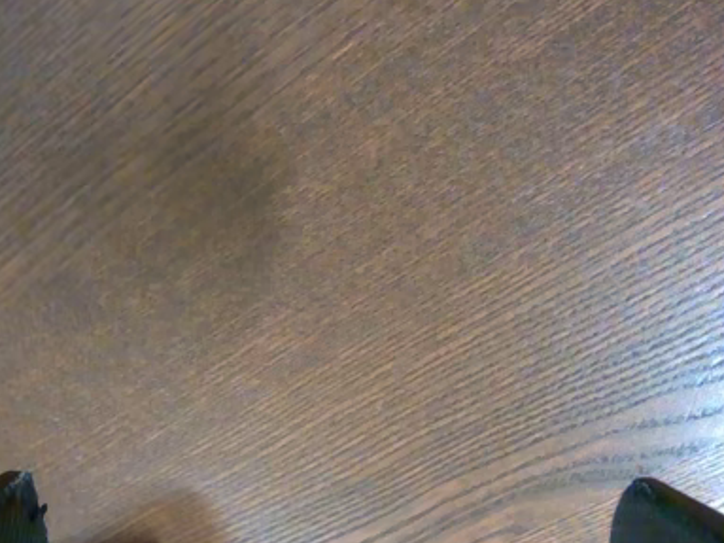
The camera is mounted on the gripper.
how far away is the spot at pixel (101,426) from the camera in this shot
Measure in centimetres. 23.4 centimetres
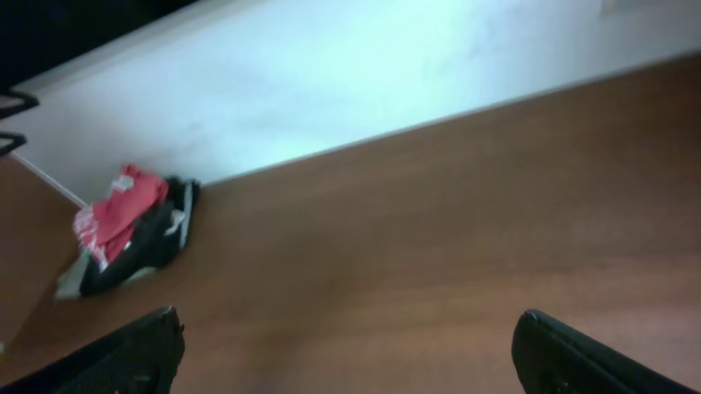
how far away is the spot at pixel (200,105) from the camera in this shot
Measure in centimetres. 80.8 centimetres
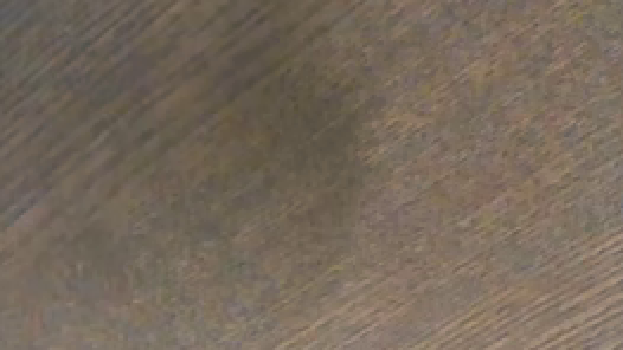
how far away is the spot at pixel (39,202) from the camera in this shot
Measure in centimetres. 25.2 centimetres
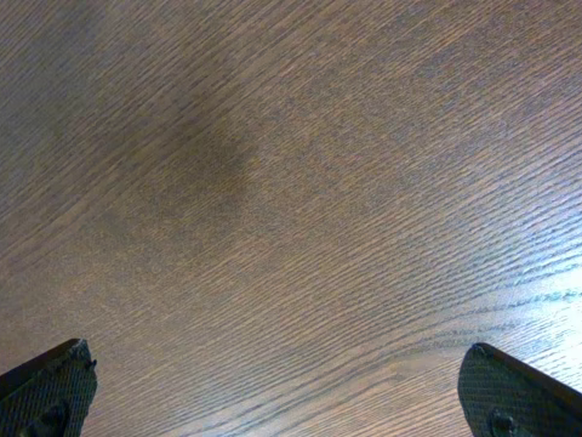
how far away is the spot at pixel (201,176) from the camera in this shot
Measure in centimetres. 21.7 centimetres
